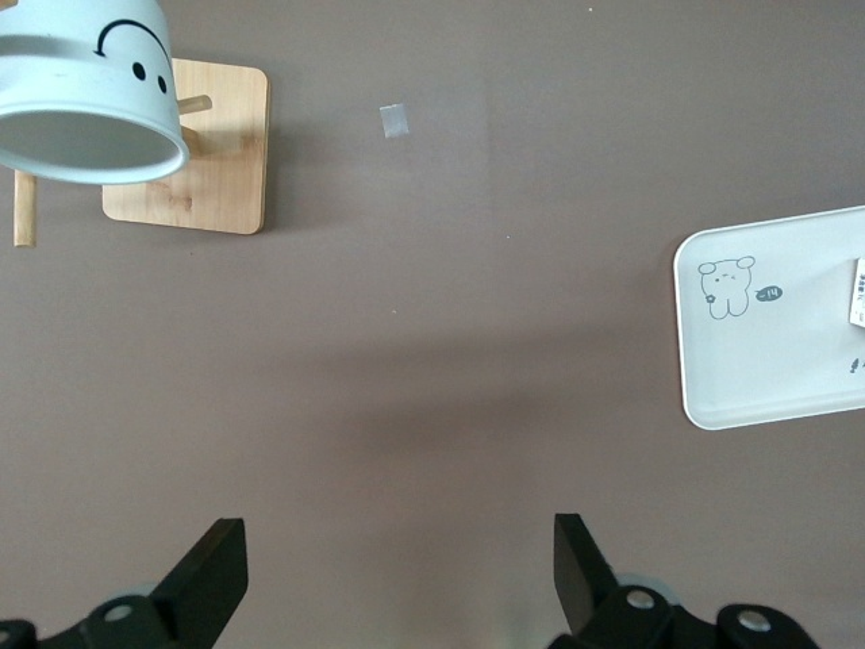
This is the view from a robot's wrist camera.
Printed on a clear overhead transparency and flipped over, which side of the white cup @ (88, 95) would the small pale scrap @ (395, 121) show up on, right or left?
Left
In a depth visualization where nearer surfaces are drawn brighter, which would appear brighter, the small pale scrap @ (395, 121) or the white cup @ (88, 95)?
The white cup
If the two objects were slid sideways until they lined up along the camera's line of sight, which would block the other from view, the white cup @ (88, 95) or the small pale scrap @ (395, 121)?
The white cup
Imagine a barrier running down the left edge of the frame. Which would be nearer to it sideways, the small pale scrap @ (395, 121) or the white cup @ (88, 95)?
The white cup
